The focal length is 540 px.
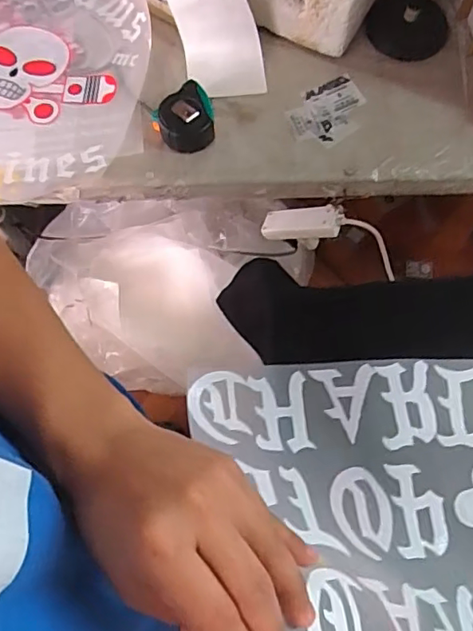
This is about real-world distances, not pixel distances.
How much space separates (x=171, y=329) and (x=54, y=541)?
76.5cm

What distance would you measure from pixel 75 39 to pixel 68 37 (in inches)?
0.42

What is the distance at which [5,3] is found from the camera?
28.91 inches

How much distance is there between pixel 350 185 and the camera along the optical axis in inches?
25.50

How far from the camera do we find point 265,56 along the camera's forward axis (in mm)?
694

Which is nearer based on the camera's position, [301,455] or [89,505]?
[89,505]

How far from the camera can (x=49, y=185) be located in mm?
636

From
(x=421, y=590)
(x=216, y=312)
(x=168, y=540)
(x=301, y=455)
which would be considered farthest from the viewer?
(x=216, y=312)

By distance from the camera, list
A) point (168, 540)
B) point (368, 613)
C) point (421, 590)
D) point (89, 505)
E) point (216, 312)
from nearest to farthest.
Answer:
point (168, 540) < point (89, 505) < point (368, 613) < point (421, 590) < point (216, 312)

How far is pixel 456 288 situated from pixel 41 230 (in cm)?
70.3

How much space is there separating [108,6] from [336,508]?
2.299 feet

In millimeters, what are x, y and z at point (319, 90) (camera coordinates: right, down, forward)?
(109, -294, 679)

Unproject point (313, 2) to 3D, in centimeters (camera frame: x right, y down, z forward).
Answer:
(9.5, -38.6, 63.1)

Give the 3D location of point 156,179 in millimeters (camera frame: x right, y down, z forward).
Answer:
(-96, -165, 639)

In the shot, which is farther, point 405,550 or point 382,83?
point 382,83

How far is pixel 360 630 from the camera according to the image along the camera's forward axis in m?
0.324

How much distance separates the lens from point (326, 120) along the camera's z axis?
26.17 inches

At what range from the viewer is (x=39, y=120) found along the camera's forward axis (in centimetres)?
67.4

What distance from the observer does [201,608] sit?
0.250 metres

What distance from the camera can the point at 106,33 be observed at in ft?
2.339

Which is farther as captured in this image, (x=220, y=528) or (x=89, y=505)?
(x=89, y=505)

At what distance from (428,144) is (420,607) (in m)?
0.497

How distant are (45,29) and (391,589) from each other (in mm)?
763
